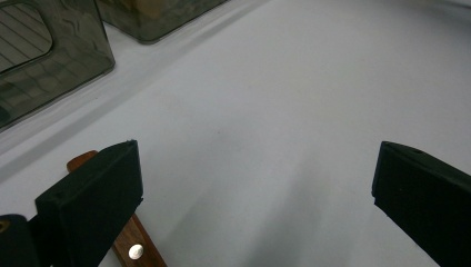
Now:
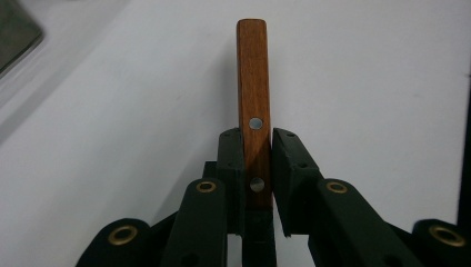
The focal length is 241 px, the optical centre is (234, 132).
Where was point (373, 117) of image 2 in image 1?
hidden
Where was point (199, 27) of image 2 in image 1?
[243, 81]
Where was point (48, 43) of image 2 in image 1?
[116, 74]
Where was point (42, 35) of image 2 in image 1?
[114, 66]
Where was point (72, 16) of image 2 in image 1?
[140, 57]
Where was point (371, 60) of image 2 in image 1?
[394, 130]
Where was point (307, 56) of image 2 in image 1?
[336, 118]
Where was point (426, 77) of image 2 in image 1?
[446, 152]
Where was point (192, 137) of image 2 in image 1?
[228, 170]
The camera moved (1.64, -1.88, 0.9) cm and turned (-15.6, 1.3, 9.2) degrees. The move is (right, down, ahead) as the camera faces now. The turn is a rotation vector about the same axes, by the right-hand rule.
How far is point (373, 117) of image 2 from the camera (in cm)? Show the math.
In image 1: hidden, so can't triangulate
Estimated depth ~ 14.3 cm
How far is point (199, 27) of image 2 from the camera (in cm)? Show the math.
In image 1: (243, 81)
Lens distortion: small
With the camera's turn undone = (243, 81) rotated by (15.6, -1.3, -9.2) degrees = (223, 6)
Parallax in x = 223 - 199 = 24 px
Pixels from centre = 223 - 234 = -11 px
Depth = (focal length * move right - pixels from centre * move ahead) / parallax = (241 * 1.64 - (-11) * 0.9) / 24 = (395.24 - (-9.9)) / 24 = 405.14 / 24 = 16.9 cm
